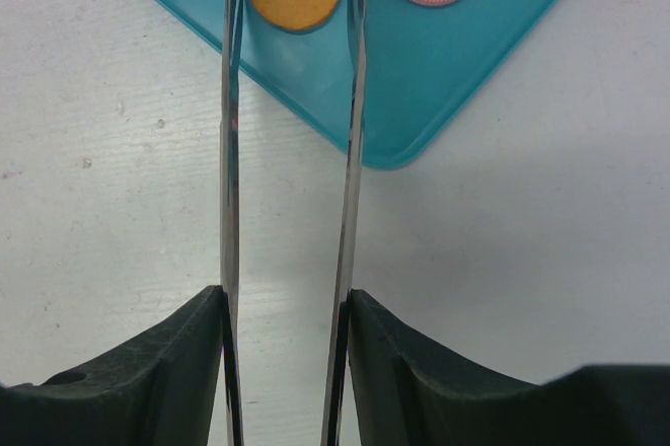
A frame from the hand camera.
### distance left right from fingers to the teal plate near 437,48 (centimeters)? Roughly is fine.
right by 7

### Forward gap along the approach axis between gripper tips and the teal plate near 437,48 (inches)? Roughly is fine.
4

